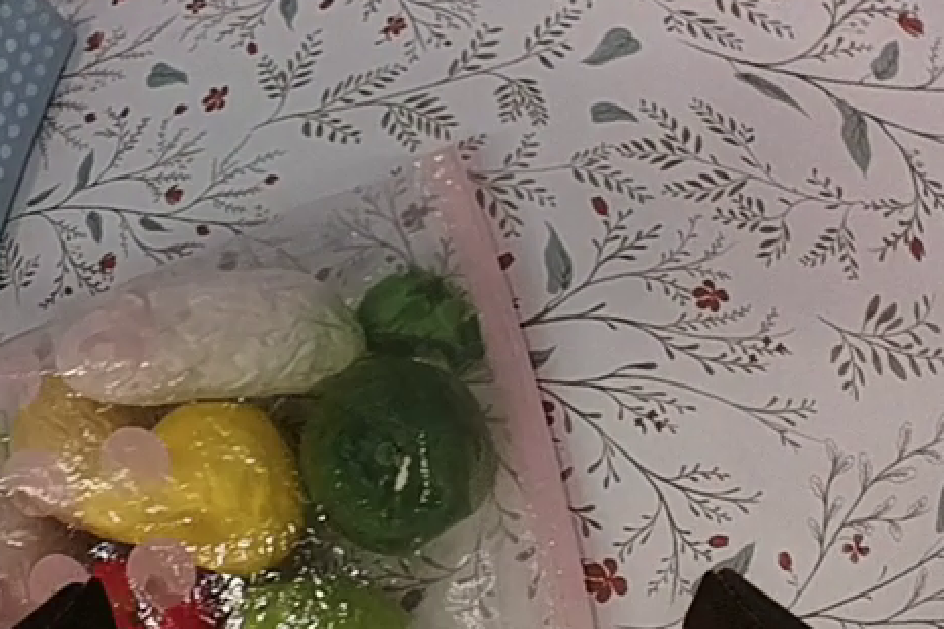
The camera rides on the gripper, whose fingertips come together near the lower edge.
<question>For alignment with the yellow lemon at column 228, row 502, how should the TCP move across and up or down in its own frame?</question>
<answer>5.9 centimetres left, 8.8 centimetres down</answer>
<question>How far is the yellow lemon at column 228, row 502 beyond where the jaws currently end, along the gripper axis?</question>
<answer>~11.5 centimetres</answer>
